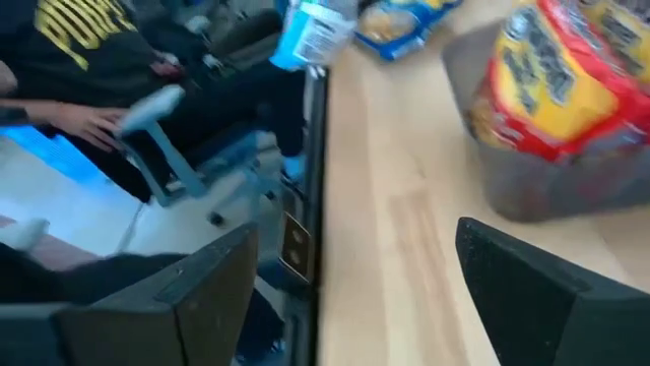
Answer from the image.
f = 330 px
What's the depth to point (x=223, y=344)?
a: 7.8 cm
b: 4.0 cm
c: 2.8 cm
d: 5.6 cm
a
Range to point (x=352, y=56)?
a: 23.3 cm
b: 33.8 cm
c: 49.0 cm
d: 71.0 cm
c
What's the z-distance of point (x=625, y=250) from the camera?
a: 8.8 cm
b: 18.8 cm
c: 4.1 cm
b
